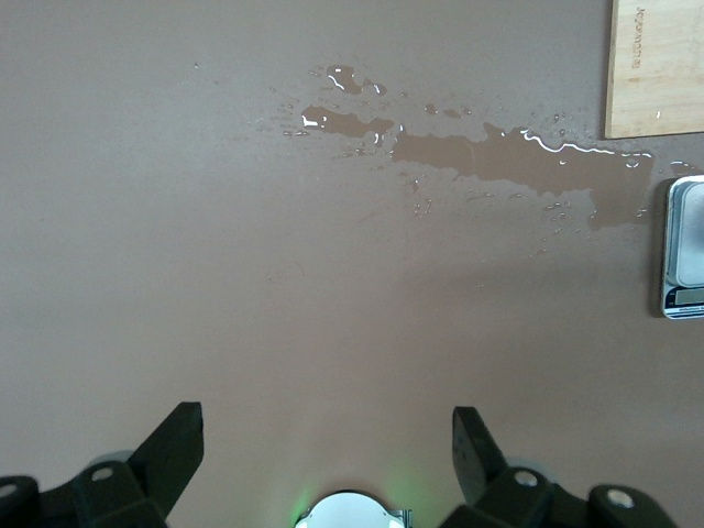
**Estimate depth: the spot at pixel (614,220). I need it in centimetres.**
60.3 cm.

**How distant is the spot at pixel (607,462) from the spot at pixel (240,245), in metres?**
0.686 m.

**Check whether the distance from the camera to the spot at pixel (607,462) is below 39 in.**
Yes.

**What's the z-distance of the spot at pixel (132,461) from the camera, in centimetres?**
11.6 cm.

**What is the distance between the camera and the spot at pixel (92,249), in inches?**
24.9 in.

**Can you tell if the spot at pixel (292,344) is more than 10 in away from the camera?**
Yes.

